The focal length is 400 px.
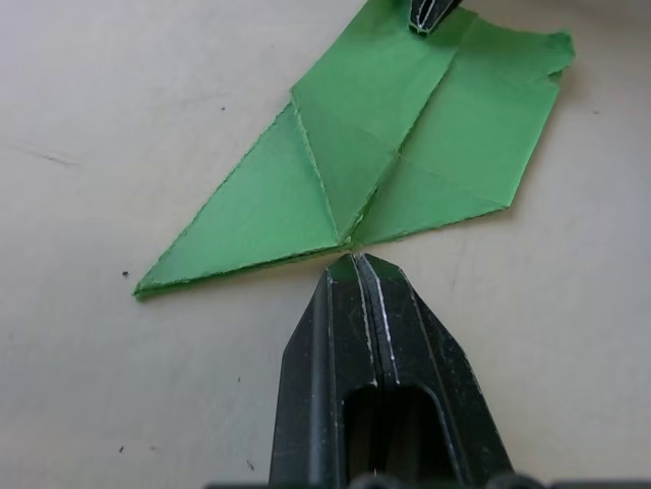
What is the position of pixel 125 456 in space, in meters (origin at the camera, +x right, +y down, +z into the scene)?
(-0.039, 0.042, 0.078)

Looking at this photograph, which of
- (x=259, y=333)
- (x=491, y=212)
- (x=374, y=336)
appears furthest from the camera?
(x=491, y=212)

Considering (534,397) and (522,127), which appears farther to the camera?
(522,127)

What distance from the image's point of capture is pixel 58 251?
0.311ft

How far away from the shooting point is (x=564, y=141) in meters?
0.126

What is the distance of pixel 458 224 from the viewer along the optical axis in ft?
0.368

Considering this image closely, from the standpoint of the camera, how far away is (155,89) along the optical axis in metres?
0.115

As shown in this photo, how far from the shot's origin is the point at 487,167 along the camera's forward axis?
0.120 meters

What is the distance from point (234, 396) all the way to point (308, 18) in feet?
0.388

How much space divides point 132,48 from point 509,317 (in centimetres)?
13.4

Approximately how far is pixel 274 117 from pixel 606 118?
4.25 inches

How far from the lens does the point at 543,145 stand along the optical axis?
12.5 centimetres

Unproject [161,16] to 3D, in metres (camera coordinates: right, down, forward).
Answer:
(-0.053, -0.073, 0.128)

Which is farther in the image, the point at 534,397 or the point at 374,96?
the point at 374,96

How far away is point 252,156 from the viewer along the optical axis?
11.0 cm

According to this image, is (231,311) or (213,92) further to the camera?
(213,92)

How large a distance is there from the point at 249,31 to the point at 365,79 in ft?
0.133

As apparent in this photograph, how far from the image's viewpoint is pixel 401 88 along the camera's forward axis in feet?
0.417

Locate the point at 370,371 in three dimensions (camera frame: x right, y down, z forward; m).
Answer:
(0.007, 0.019, 0.061)

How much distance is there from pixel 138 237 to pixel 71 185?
24 millimetres

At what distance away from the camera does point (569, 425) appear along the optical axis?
91mm

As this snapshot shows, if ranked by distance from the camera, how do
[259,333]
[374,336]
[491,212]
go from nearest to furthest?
1. [374,336]
2. [259,333]
3. [491,212]

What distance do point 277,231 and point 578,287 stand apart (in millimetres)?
81
